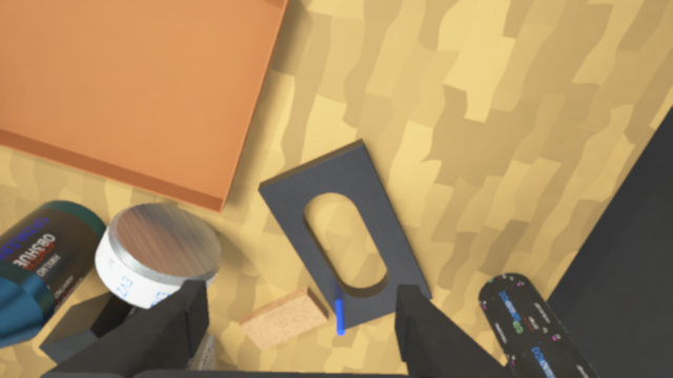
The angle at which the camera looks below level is 63 deg.
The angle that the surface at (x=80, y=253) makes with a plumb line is 0 deg.
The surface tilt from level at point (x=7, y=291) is 54 deg.
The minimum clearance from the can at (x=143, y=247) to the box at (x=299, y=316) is 2.9 inches.
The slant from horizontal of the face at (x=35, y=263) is 90 deg.
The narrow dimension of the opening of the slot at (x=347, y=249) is 1.8 inches.
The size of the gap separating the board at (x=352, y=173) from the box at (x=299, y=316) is 0.3 inches.
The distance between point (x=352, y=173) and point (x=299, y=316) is 6.2 inches.
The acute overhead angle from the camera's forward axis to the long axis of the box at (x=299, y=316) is 64 deg.
